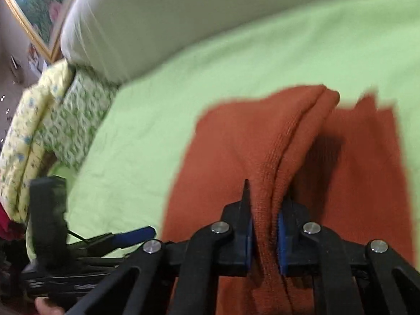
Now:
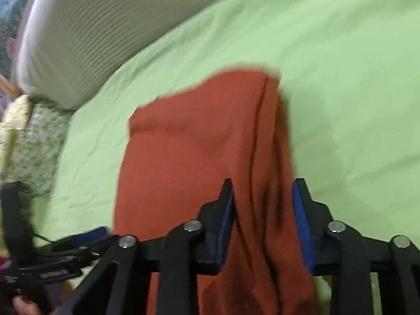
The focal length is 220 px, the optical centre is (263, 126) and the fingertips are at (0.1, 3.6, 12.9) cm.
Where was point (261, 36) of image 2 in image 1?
[360, 55]
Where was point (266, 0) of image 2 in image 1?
[365, 18]
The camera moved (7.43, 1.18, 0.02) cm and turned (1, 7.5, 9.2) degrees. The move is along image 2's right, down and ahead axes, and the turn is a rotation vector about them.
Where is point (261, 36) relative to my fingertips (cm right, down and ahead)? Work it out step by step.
Match in image 1: (360, 55)
Lens distortion: too large to triangulate
Depth ≈ 24.5 cm
Right of the camera ≈ -0.3 cm
Down from the camera ≈ -10.7 cm
Offset = (right, down, depth) - fingertips = (-0.3, -10.7, 24.5) - (0.1, 3.6, 12.9) = (-0.4, -14.3, 11.6) cm
Between the fingers? no
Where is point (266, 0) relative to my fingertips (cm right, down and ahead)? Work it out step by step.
Match in image 1: (365, 18)
Lens distortion: too large to triangulate
Depth ≈ 26.1 cm
Right of the camera ≈ 0.4 cm
Down from the camera ≈ -16.9 cm
Offset = (right, down, depth) - fingertips = (0.4, -16.9, 26.1) - (0.1, 3.6, 12.9) = (0.3, -20.5, 13.2) cm
Between the fingers? no
